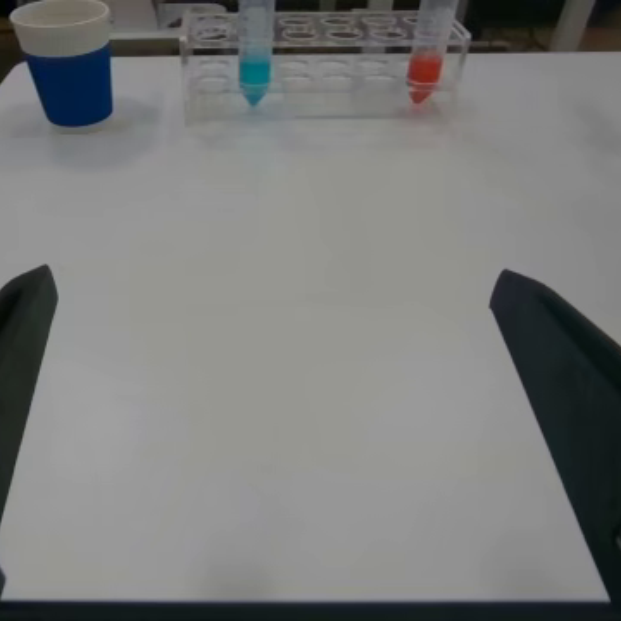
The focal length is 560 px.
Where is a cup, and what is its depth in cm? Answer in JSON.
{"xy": [73, 102], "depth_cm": 45.8}
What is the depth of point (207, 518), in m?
0.229
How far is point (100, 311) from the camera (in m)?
0.318
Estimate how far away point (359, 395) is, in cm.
27.4
